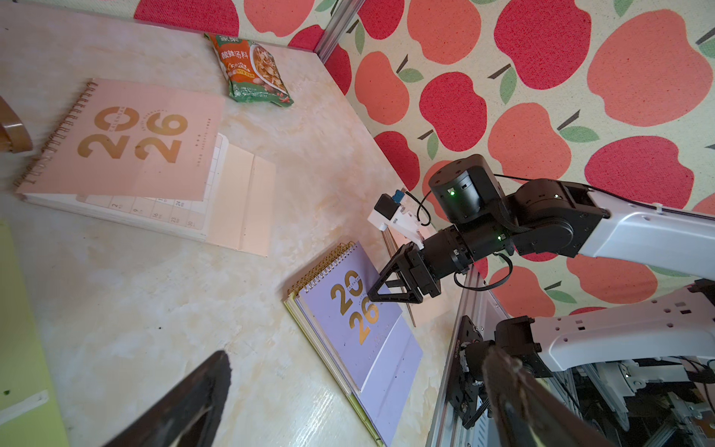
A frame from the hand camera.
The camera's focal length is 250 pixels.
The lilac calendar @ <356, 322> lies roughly 26.6 centimeters from the fingertips.
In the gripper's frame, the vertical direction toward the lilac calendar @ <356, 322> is down.
